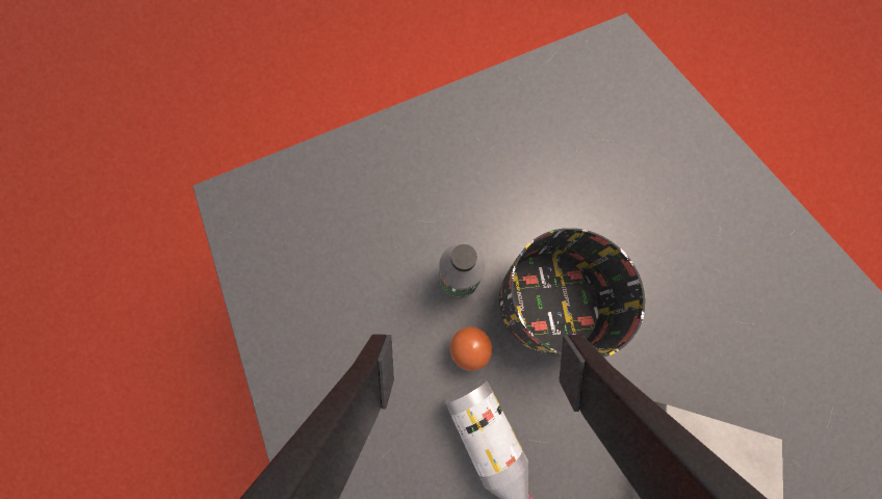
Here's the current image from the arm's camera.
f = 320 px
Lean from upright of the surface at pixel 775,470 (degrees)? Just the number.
90
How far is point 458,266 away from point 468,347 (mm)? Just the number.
115
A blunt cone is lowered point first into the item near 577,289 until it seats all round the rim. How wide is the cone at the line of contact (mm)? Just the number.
150
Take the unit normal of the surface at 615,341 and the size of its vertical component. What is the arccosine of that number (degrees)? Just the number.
89
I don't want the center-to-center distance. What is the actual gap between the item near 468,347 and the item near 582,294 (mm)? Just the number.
33
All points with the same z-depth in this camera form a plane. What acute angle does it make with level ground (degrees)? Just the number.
17
